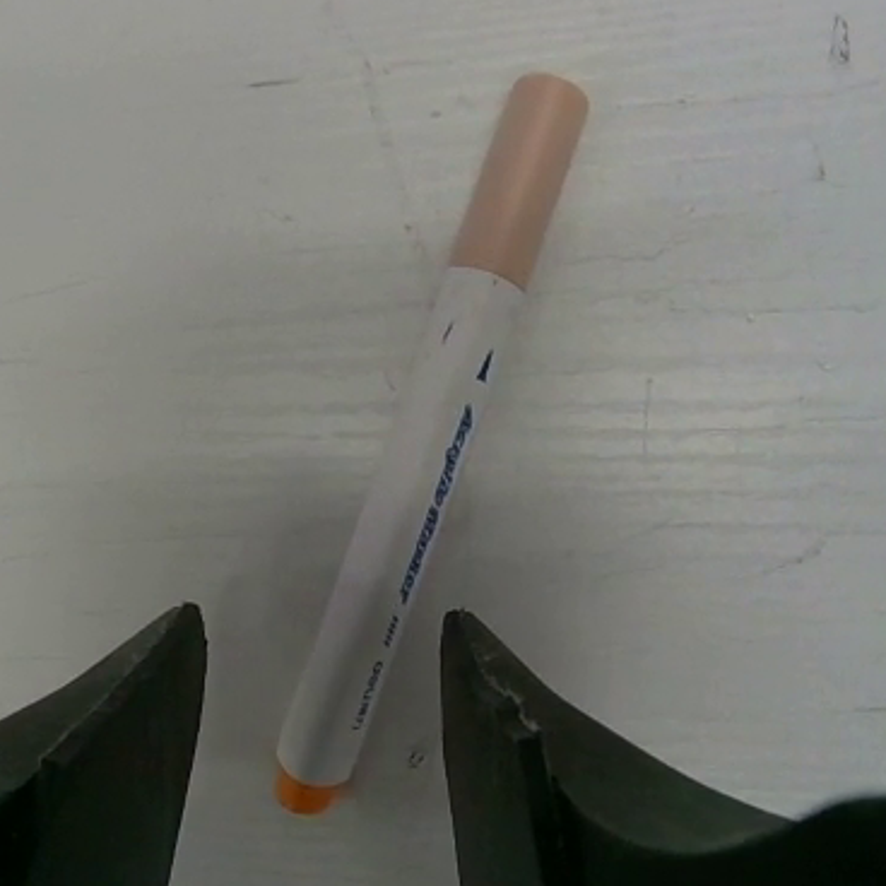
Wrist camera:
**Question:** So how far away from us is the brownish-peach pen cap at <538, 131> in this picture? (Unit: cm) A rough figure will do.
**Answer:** 14

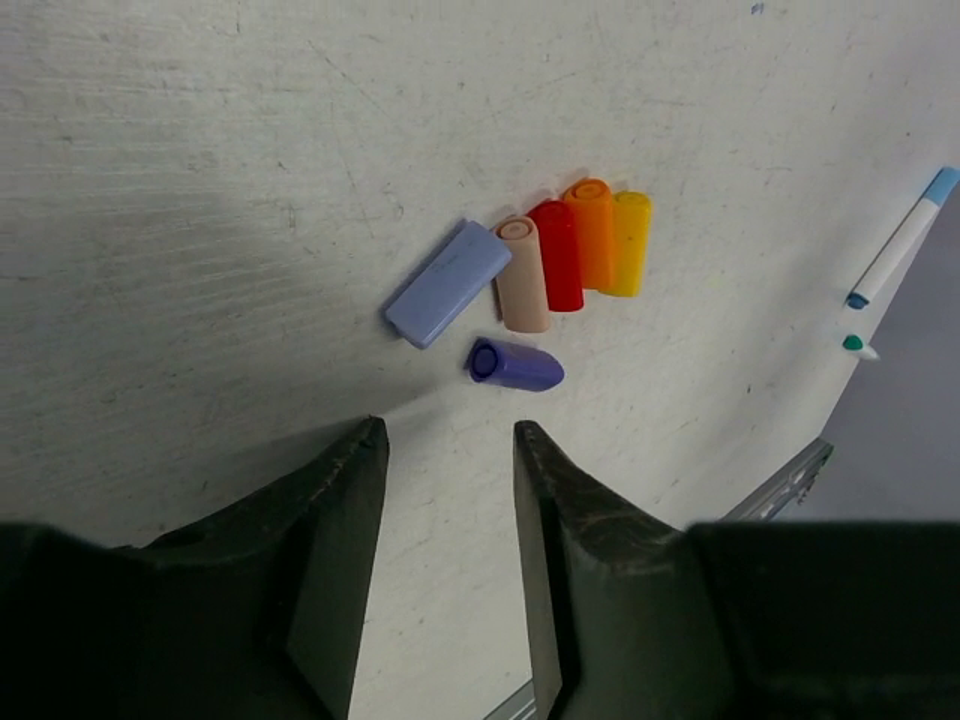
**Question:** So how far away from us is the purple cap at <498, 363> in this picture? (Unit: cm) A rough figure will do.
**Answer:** 16

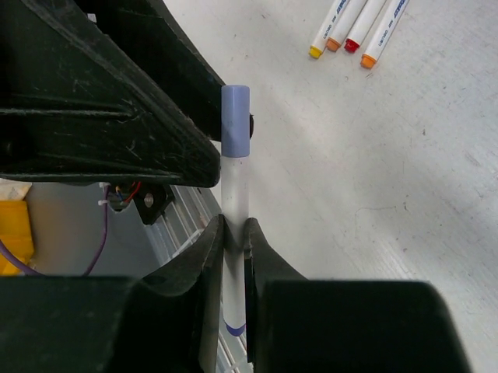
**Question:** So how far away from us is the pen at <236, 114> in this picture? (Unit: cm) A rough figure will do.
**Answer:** 13

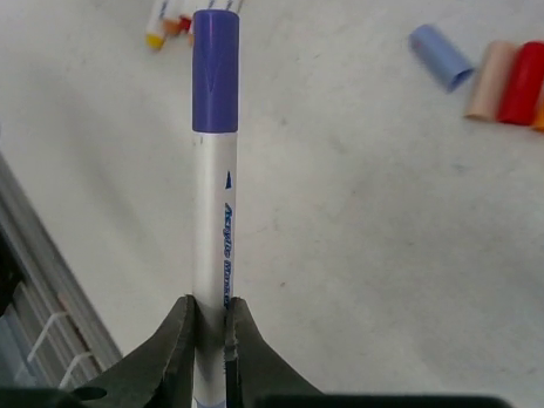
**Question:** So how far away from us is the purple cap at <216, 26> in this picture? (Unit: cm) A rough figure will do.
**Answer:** 11

